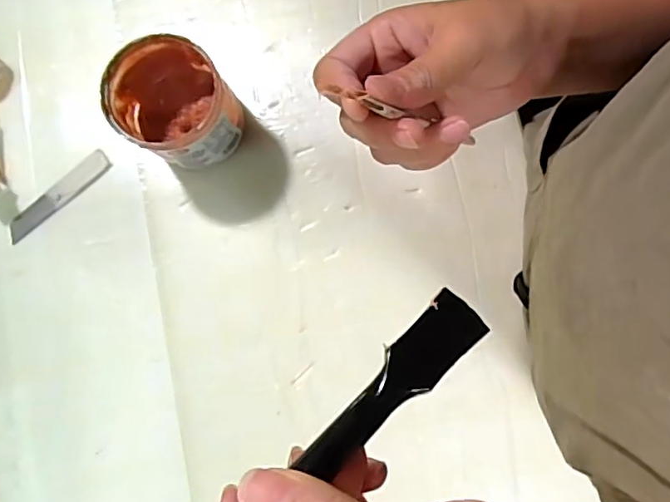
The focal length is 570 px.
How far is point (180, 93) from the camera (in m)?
0.420
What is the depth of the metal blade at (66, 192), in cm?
48.9
